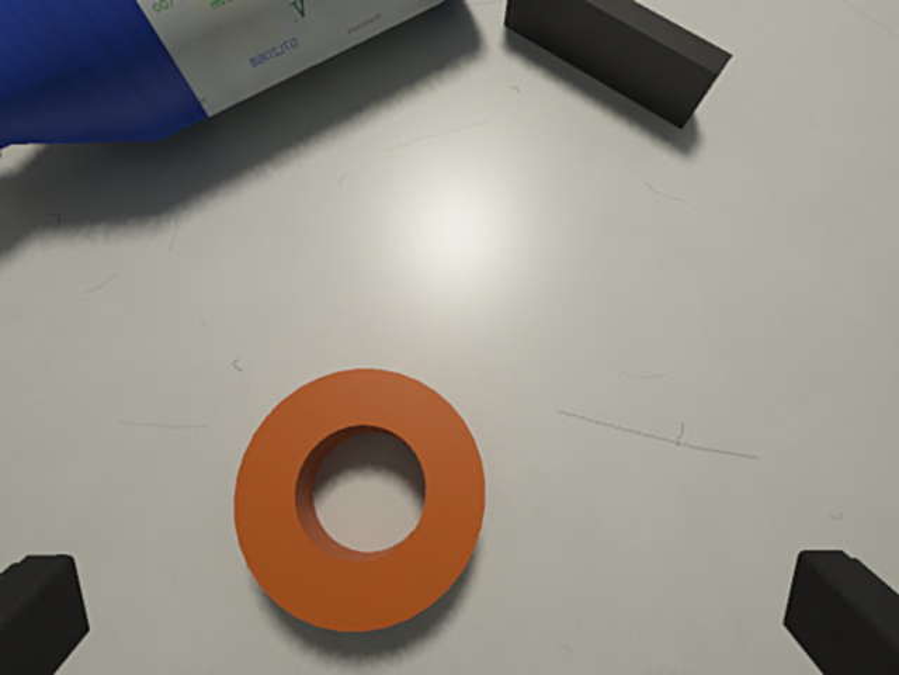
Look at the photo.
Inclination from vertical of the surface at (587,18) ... 0°
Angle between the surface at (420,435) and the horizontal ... 0°
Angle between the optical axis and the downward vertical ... 17°
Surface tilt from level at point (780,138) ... 0°
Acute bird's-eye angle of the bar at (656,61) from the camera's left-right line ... 37°
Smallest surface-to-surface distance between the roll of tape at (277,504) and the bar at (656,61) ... 5.1 inches
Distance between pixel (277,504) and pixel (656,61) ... 6.8 inches
